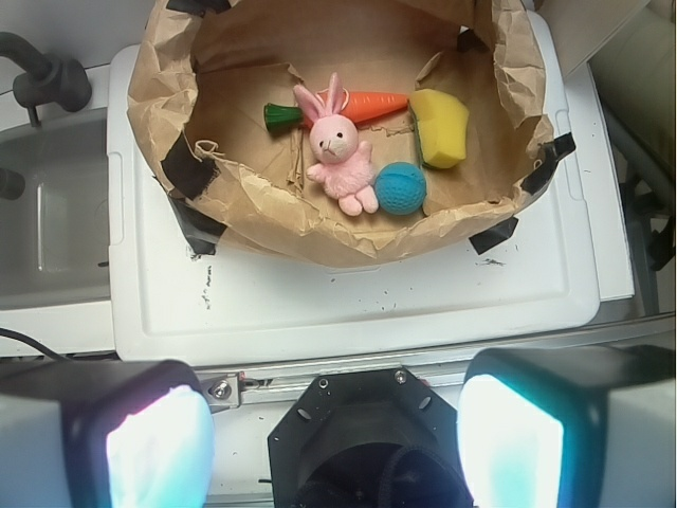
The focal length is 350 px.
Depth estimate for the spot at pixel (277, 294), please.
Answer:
From where the picture was taken, the spot at pixel (277, 294) is about 285 mm away.
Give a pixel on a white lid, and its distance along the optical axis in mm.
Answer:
(349, 307), 283 mm
